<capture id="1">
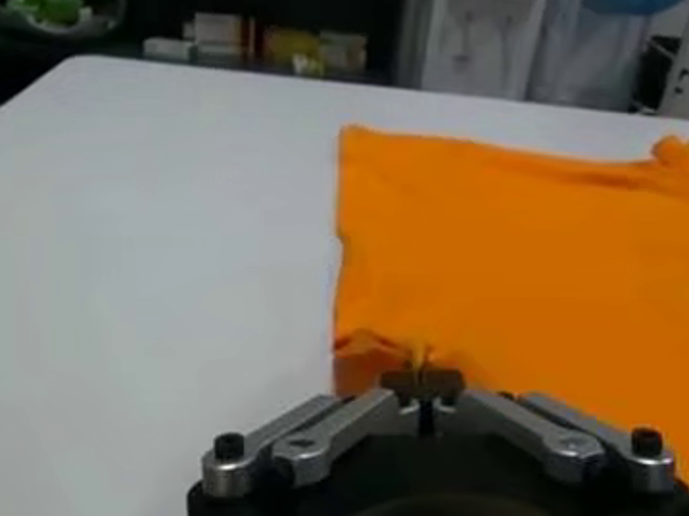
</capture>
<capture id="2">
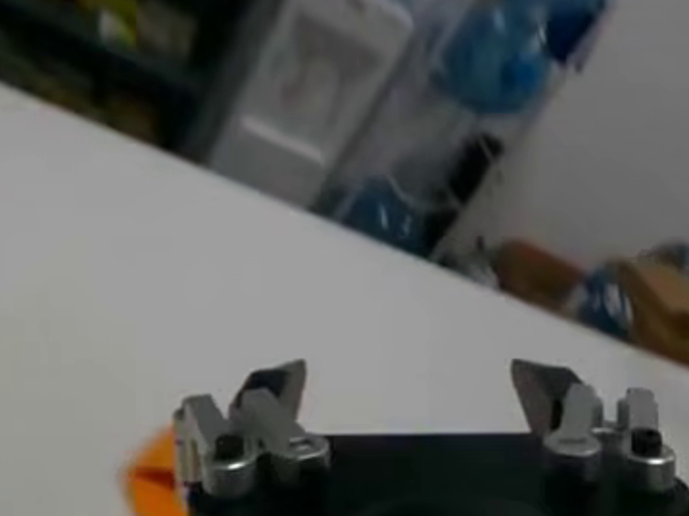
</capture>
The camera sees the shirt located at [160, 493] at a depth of 32.3 cm.
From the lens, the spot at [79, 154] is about 51.1 cm away.
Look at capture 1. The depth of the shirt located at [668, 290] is 43.2 cm.
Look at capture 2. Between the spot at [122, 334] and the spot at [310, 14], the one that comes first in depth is the spot at [122, 334].
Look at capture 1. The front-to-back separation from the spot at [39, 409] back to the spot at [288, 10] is 161.1 cm.
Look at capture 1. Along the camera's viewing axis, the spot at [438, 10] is 158.0 cm out.
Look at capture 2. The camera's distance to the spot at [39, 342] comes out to 35.7 cm.
